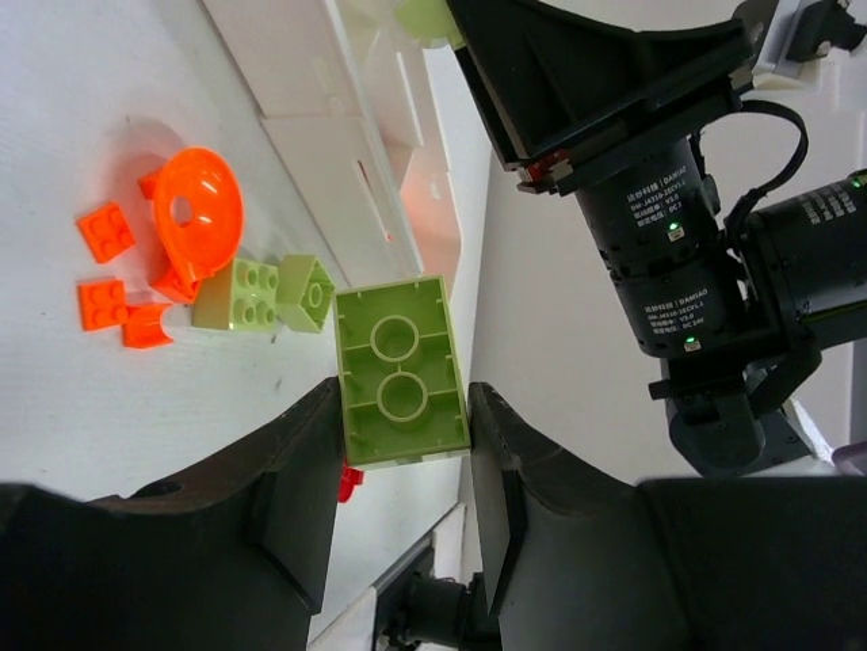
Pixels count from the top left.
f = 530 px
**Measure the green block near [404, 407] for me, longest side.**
0.049 metres.

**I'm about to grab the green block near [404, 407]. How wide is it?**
0.031 metres.

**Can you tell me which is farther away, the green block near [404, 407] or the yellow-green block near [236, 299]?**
The yellow-green block.

